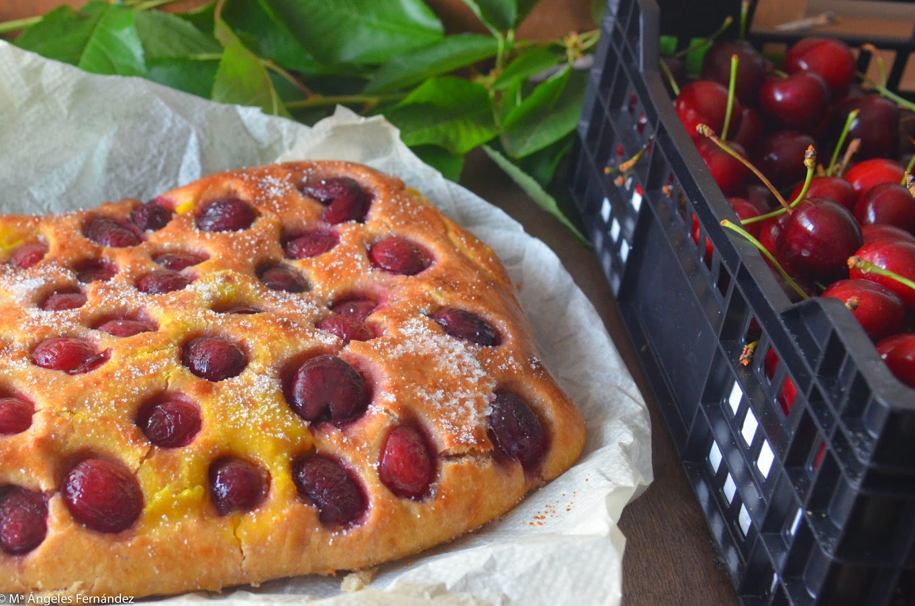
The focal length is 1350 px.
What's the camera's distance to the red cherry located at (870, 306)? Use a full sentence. The red cherry located at (870, 306) has a depth from the camera of 35.4 cm.
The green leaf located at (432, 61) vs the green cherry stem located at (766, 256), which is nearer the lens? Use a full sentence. Of the green leaf located at (432, 61) and the green cherry stem located at (766, 256), the one in front from the camera's view is the green cherry stem.
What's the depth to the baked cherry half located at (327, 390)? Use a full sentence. The z-distance from the camera to the baked cherry half located at (327, 390) is 37.9 cm.
